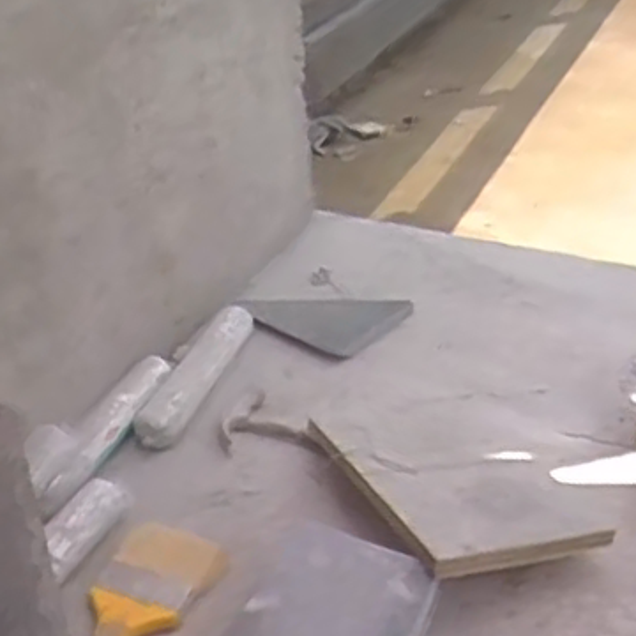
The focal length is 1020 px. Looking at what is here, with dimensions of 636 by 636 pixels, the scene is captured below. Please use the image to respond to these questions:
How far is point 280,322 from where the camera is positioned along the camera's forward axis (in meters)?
1.43

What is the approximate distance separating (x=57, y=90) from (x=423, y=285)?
2.190ft

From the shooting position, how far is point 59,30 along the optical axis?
1.04 meters

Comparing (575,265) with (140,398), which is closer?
(140,398)

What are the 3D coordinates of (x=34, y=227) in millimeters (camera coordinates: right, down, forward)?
(-298, -95, 1058)

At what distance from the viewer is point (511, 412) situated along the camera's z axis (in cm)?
124.6

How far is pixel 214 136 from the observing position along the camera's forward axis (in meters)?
1.40

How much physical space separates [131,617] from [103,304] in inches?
14.30

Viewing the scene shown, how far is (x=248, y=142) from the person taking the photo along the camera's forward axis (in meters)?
1.47

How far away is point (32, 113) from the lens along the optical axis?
1027mm

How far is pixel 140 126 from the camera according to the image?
1.23 meters

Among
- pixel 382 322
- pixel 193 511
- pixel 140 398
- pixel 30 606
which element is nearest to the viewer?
pixel 30 606

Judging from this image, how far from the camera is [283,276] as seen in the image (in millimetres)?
1542

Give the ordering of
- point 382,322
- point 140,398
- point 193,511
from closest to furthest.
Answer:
point 193,511 < point 140,398 < point 382,322

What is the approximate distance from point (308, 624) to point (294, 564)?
0.08 meters

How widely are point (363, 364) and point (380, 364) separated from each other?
0.02 m

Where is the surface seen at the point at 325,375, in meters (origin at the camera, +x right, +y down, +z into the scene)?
(0.010, 0.075, 1.340)

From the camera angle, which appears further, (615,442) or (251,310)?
(251,310)

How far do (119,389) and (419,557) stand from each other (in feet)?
1.49

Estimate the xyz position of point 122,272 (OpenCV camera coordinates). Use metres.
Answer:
(-0.233, -0.054, 1.206)

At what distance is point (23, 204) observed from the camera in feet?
3.41

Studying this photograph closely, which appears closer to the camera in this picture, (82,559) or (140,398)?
(82,559)

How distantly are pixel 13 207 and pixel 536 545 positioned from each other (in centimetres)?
60.7
